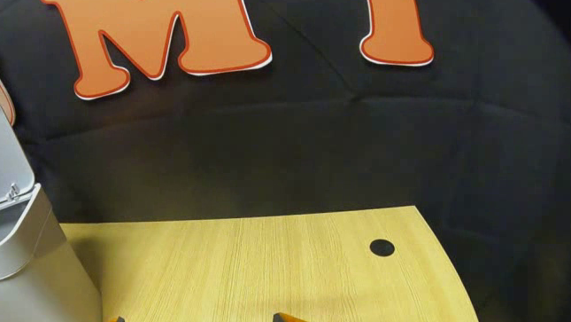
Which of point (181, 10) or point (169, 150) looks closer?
point (181, 10)

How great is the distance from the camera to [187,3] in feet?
1.307

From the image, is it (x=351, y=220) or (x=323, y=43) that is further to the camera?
(x=351, y=220)

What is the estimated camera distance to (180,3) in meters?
0.396

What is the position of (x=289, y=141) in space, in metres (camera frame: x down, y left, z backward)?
(-0.044, -0.010, -0.581)

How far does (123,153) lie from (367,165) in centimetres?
53.5

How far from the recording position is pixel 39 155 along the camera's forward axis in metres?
0.505

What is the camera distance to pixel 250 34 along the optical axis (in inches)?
17.68

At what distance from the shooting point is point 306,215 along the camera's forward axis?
730mm

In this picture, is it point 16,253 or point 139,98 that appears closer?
point 16,253

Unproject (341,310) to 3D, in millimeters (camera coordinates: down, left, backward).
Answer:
(292, -122, -457)

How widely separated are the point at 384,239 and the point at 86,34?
78.6 cm

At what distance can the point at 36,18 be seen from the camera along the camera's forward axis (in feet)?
1.116

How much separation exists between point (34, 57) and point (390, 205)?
35.24 inches

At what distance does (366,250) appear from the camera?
608 millimetres

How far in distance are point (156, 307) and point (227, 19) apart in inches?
23.94

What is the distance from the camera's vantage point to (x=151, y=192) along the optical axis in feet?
2.002

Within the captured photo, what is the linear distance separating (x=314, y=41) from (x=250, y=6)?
0.126m

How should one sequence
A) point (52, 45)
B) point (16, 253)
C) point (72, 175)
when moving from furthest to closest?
point (72, 175), point (52, 45), point (16, 253)

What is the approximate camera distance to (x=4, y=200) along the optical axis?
1.012 feet

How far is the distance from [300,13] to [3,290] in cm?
66.0

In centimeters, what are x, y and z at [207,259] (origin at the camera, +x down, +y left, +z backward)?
(24.5, 16.3, -58.3)

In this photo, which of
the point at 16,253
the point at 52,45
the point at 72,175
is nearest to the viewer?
the point at 16,253
